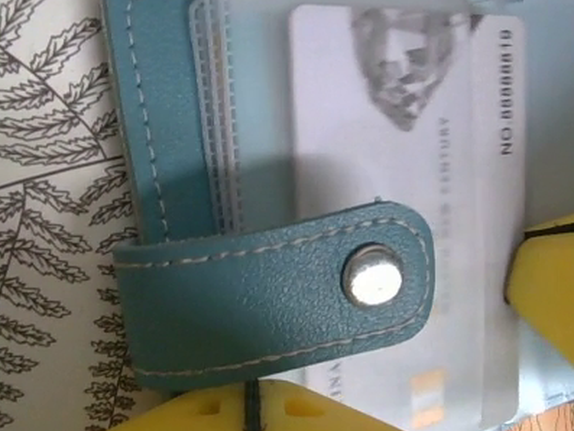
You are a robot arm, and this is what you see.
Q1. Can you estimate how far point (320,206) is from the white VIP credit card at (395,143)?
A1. The 3D distance between the white VIP credit card at (395,143) and point (320,206) comes to 1.9cm.

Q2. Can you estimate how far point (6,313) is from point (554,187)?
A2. The 3D distance between point (554,187) and point (6,313) comes to 11.5cm.

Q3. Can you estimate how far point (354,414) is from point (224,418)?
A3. The 3D distance between point (224,418) and point (354,414) comes to 1.8cm.

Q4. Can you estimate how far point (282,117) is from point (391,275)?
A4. The 3D distance between point (391,275) and point (282,117) comes to 3.1cm.

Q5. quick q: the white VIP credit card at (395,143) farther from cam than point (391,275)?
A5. Yes.

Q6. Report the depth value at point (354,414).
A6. Point (354,414) has a depth from the camera of 7.8cm.

